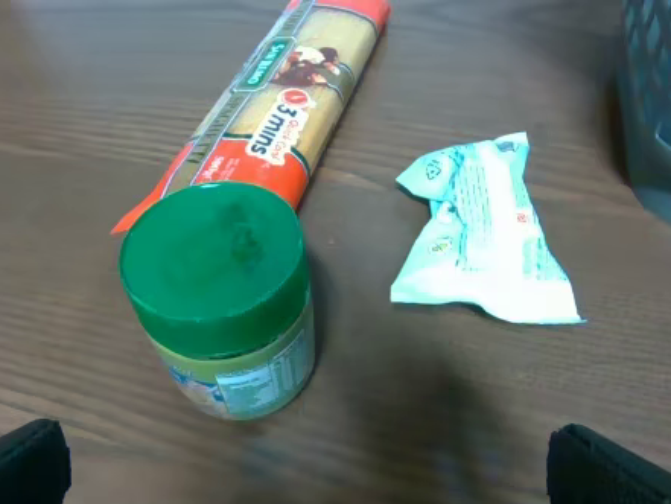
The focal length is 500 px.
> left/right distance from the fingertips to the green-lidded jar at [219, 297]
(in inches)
1.1 inches to the left or so.
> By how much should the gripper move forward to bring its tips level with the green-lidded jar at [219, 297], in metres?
Still 0.069 metres.
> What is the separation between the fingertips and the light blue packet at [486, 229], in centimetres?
Distance is 16.5 centimetres.
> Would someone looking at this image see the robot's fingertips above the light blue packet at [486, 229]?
No.
